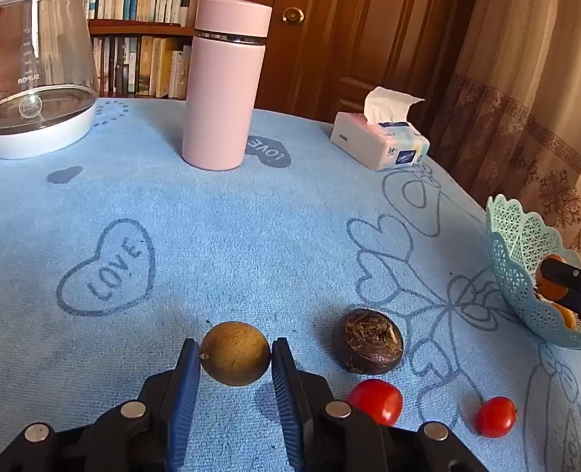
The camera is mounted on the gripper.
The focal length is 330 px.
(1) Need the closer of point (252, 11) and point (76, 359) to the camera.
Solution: point (76, 359)
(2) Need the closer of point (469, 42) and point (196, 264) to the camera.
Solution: point (196, 264)
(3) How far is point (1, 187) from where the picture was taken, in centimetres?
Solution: 19.4 centimetres
